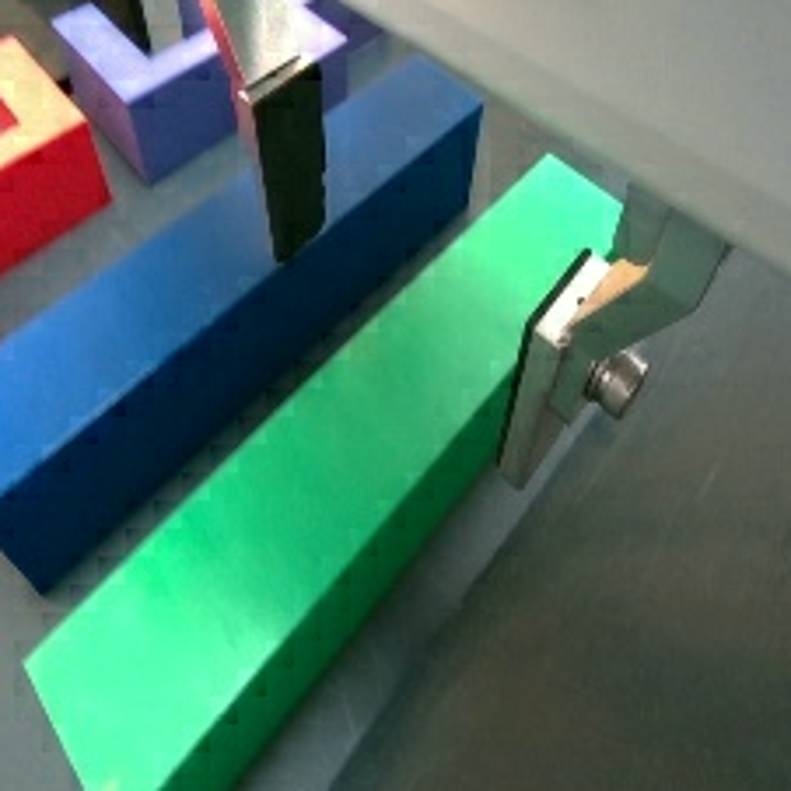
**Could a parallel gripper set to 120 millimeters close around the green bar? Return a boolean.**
True

